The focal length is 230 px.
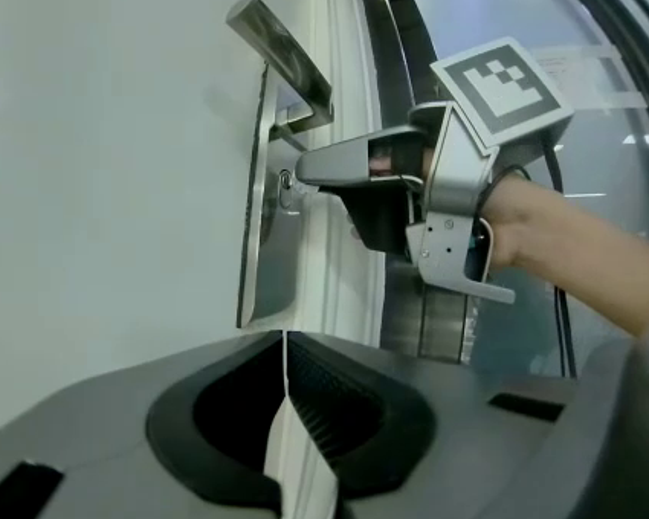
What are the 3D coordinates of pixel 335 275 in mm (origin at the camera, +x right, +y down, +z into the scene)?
(12, 18, 259)

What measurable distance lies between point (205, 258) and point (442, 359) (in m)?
0.614

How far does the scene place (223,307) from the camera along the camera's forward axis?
16.3cm

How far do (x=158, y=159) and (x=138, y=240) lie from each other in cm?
5.2

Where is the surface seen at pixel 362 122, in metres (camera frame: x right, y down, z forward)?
(0.063, -0.199, 0.304)

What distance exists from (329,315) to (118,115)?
253 millimetres

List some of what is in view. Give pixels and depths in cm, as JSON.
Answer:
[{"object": "plate", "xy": [257, 226], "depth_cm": 18.0}, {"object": "small metal key", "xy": [287, 190], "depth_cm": 20.9}]

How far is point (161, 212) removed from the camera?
0.115 m

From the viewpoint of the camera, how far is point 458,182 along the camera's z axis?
113mm

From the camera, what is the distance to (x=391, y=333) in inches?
23.53

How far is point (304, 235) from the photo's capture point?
238mm

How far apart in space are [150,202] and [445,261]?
0.181 m

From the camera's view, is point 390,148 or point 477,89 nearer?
point 477,89

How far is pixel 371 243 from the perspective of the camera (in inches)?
8.26

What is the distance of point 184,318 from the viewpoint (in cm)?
13.4

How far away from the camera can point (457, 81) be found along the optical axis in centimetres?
10.2

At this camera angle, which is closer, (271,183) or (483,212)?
(483,212)

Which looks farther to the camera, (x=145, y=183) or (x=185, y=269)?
(x=185, y=269)
